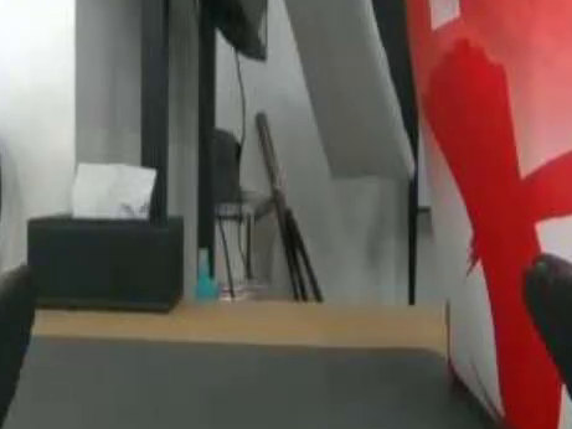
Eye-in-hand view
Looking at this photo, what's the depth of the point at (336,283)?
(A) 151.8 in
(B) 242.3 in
(A) 151.8 in
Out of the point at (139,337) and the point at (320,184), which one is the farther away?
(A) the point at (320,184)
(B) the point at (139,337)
(A) the point at (320,184)
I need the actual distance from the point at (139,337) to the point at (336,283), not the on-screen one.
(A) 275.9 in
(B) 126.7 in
(B) 126.7 in
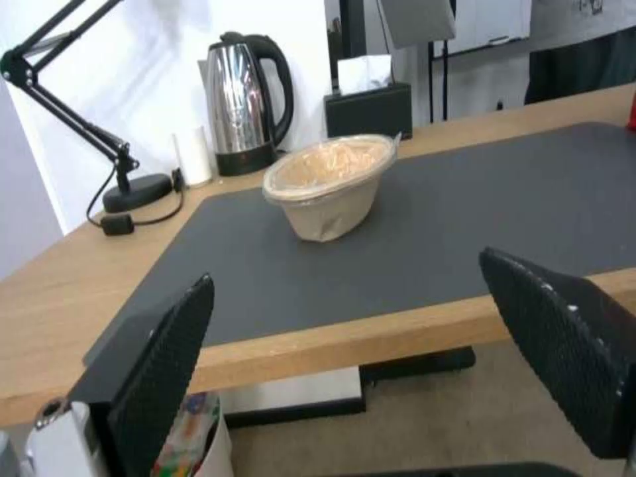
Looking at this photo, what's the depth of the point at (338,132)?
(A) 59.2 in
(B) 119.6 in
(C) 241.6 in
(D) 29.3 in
(D) 29.3 in
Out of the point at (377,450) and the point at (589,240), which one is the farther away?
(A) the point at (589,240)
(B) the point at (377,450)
(B) the point at (377,450)
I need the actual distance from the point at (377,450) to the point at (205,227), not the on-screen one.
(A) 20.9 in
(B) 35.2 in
(B) 35.2 in
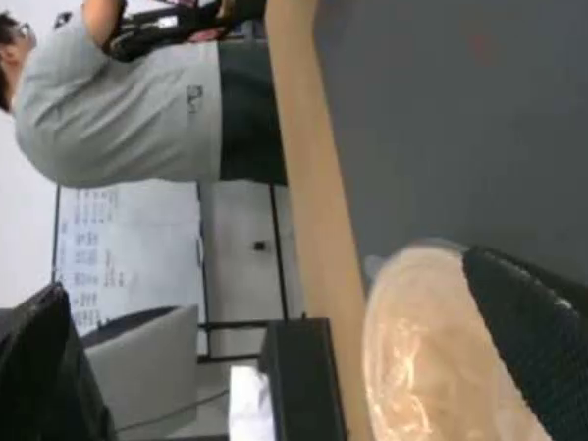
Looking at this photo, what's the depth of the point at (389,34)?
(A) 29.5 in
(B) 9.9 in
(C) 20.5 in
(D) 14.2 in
(C) 20.5 in
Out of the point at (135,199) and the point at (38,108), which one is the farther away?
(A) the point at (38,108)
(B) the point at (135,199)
(B) the point at (135,199)
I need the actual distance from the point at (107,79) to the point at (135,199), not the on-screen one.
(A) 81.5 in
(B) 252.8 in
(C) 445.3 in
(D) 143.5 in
(A) 81.5 in
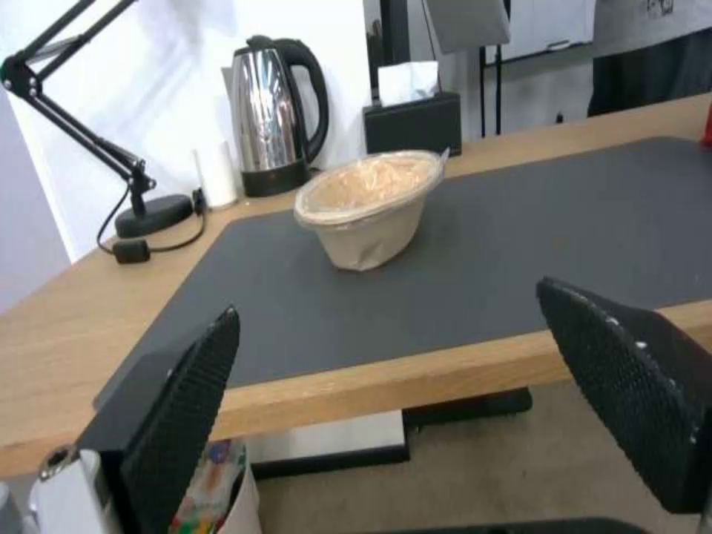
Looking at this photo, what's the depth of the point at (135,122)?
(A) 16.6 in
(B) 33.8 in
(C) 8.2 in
(B) 33.8 in
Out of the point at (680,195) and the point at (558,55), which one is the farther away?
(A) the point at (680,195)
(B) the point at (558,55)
(B) the point at (558,55)
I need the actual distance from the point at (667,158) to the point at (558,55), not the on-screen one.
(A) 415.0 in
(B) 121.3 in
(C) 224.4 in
(B) 121.3 in
